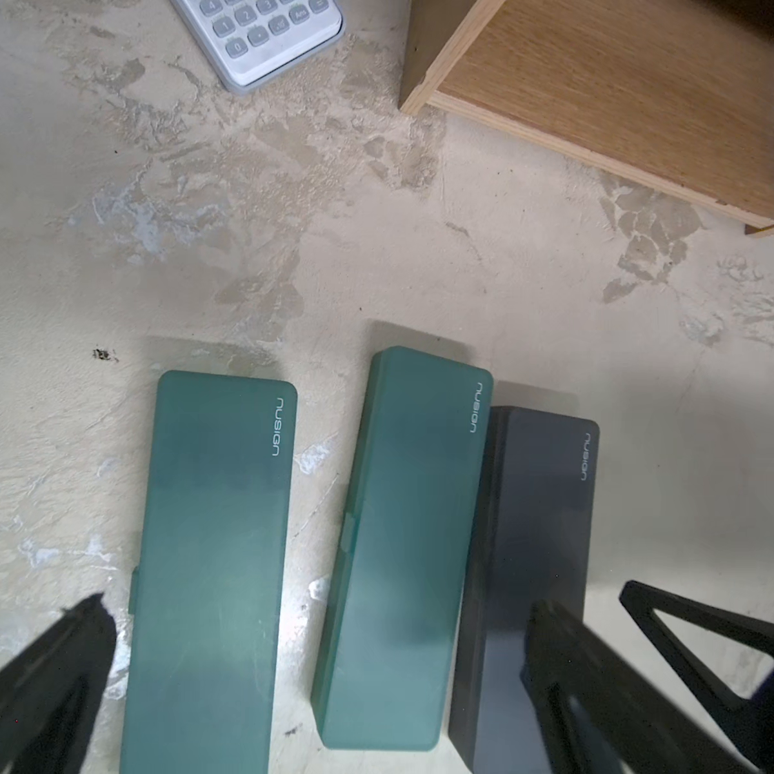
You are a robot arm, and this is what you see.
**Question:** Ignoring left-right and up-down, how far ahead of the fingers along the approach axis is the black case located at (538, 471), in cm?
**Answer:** 14.1

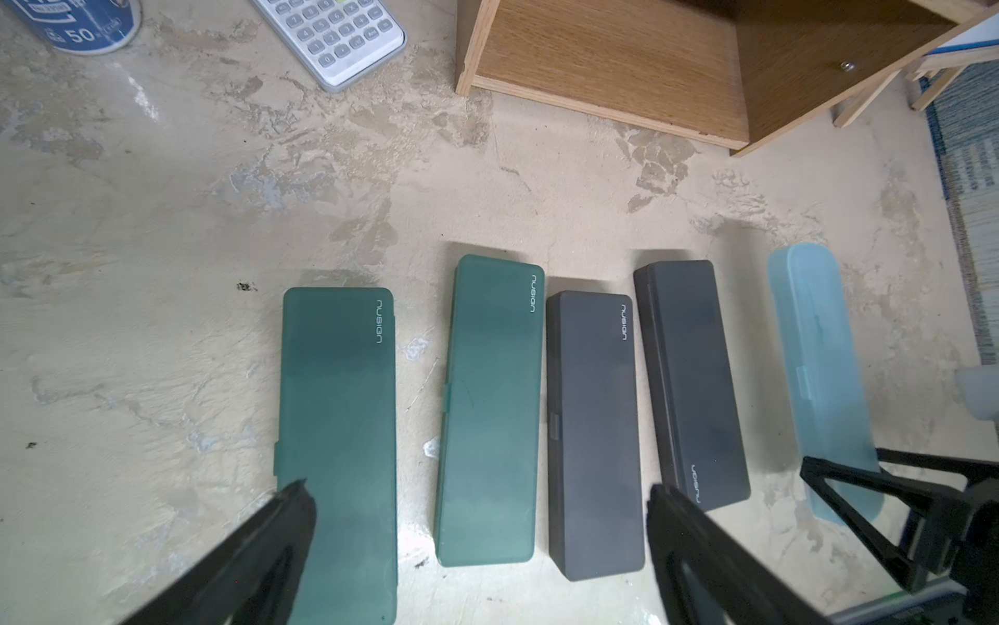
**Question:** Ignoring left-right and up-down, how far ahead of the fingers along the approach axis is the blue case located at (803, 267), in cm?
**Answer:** 21.4

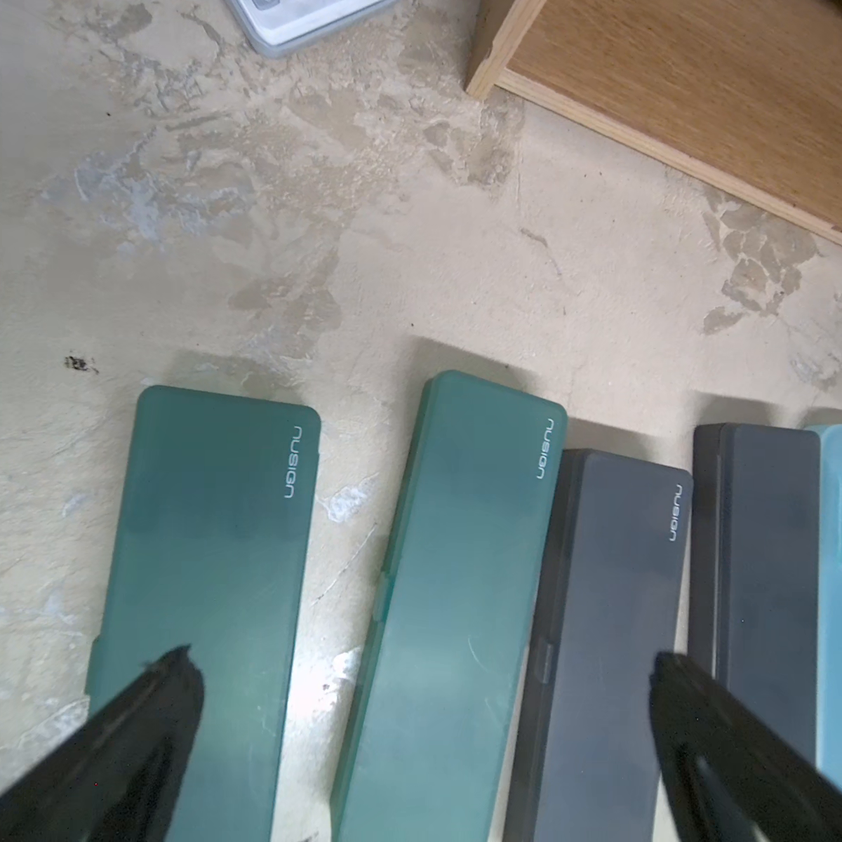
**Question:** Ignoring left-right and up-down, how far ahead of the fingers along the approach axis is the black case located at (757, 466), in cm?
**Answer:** 15.6

